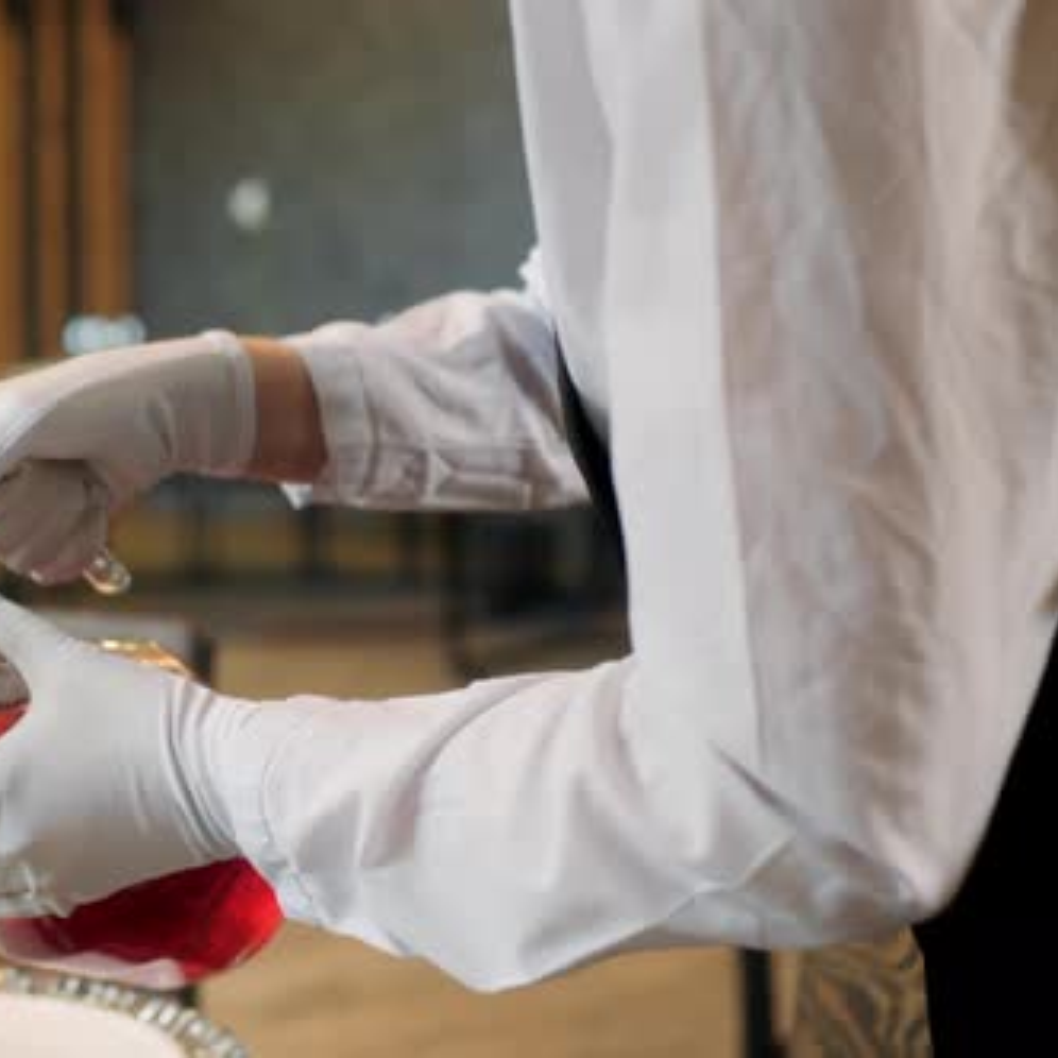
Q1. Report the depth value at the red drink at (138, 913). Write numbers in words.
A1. one hundred forty centimetres

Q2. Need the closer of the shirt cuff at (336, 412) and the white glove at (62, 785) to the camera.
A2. the white glove

